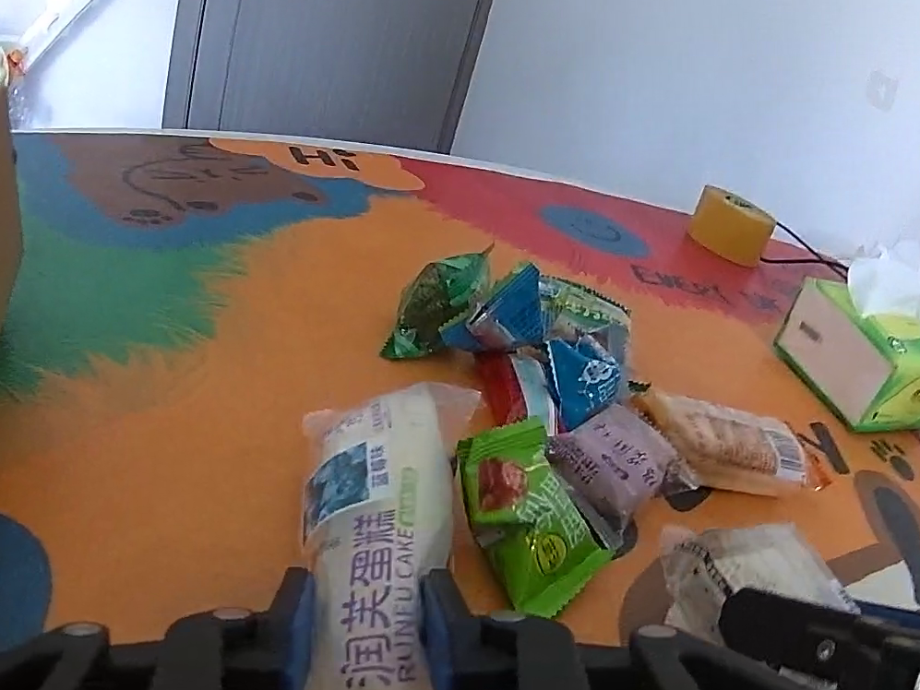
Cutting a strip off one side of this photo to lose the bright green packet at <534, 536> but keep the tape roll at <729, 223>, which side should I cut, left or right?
Left
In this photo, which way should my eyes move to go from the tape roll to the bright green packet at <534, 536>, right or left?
Left
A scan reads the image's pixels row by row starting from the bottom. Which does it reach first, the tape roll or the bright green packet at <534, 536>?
The bright green packet
